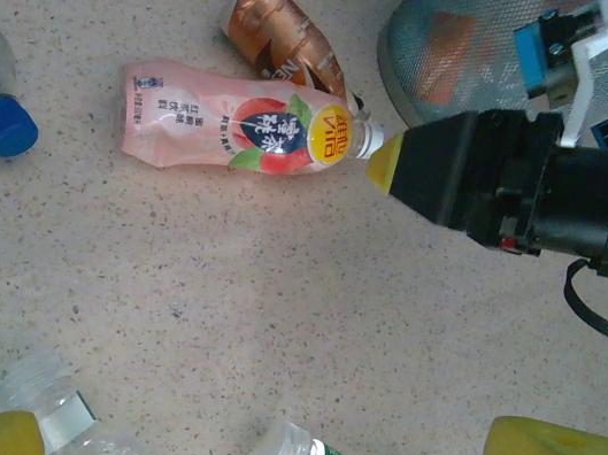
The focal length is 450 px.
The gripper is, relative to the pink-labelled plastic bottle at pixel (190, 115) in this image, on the right.
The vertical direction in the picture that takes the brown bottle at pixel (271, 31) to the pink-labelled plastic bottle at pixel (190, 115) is down.
